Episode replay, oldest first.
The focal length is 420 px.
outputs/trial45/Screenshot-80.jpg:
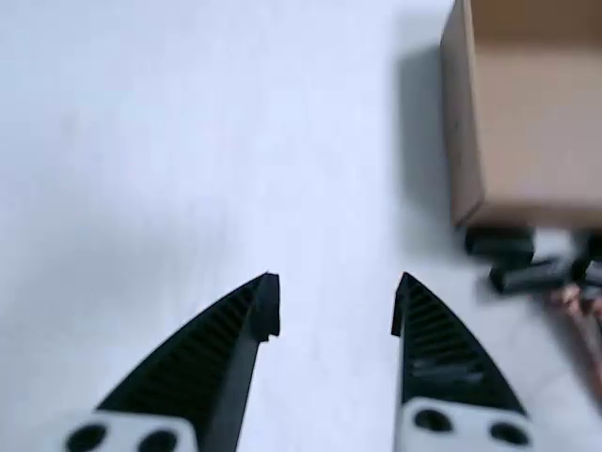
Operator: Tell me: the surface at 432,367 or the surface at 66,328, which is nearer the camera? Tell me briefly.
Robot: The closer one is the surface at 432,367.
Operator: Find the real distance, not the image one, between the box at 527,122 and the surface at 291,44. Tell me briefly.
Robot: Approximately 18.1 centimeters.
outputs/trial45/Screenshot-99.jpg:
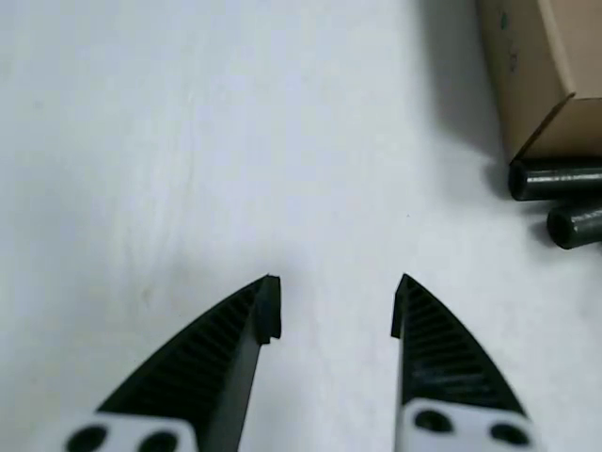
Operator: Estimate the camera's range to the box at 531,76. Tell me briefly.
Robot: The depth is 17.6 centimeters.
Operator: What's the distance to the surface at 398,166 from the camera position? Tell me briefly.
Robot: I'd say 20.4 centimeters.
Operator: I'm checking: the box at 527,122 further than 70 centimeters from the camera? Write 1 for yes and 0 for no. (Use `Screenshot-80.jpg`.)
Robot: 0
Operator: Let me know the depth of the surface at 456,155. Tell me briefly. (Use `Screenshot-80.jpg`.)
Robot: 26.1 centimeters, roughly.
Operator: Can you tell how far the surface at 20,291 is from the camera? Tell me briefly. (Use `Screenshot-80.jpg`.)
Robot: 26.1 centimeters.
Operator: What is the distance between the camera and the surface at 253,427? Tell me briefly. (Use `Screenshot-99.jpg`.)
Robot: 16.6 centimeters, roughly.
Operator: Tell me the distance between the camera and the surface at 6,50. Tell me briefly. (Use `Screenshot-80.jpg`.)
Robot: 33.5 centimeters or so.
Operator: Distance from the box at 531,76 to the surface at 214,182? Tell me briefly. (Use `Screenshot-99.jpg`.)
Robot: Around 14.7 centimeters.
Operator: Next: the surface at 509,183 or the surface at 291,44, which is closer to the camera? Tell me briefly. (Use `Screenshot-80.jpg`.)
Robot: I'd say the surface at 509,183.
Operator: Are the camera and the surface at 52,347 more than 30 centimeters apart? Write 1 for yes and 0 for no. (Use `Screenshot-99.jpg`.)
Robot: 0
